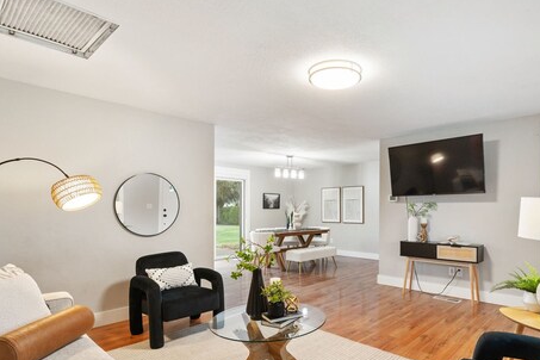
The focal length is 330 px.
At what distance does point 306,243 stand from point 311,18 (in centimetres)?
557

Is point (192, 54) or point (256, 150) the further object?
point (256, 150)

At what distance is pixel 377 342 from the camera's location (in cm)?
281

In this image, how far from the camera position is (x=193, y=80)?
123 inches

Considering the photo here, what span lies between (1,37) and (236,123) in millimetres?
2420

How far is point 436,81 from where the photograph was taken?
115 inches

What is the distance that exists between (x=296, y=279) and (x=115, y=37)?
14.9 ft

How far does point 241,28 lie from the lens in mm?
2231

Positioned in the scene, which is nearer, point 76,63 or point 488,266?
point 76,63

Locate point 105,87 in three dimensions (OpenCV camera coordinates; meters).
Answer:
(-1.54, -0.86, 3.40)

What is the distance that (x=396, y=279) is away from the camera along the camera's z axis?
4.94 metres

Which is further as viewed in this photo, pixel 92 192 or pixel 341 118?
pixel 341 118

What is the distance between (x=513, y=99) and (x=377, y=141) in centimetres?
230

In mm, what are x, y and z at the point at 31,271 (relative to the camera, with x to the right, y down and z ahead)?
(-2208, 870, 3259)

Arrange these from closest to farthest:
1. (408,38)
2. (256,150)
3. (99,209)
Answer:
1. (408,38)
2. (99,209)
3. (256,150)

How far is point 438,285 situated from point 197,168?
3.78 m

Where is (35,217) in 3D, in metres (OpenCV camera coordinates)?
(-2.20, 0.37, 3.34)

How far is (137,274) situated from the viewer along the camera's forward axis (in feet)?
11.1

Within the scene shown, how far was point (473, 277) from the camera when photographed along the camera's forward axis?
3.95 metres

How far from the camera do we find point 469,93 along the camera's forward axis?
10.4ft

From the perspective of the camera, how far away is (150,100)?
3725 mm

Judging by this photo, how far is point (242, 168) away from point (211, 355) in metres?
6.25

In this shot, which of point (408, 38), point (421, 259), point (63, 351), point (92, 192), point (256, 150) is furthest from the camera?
point (256, 150)
